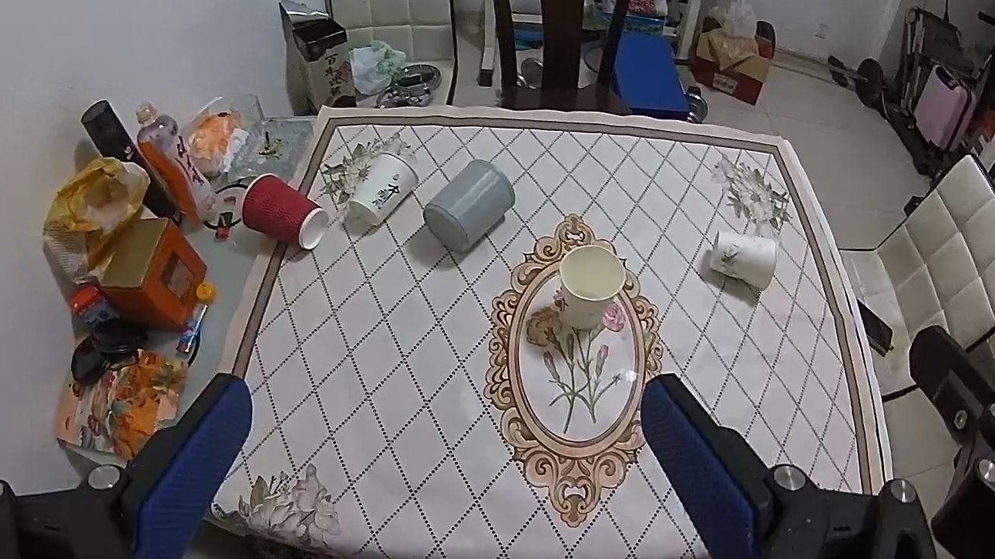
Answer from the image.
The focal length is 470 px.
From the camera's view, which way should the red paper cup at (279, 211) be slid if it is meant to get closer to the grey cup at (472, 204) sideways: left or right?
right
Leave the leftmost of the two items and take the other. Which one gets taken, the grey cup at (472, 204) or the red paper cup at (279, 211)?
the grey cup
